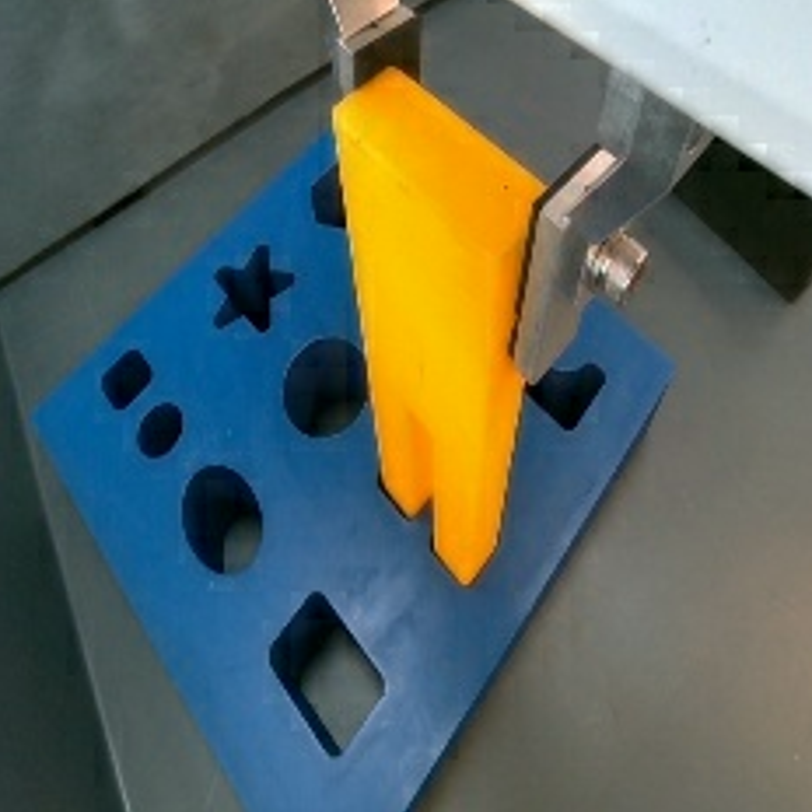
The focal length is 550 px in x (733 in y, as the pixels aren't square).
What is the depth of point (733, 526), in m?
0.280
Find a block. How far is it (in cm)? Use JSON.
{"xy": [218, 449], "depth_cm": 26.0}
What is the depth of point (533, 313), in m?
0.118
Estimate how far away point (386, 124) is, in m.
0.129
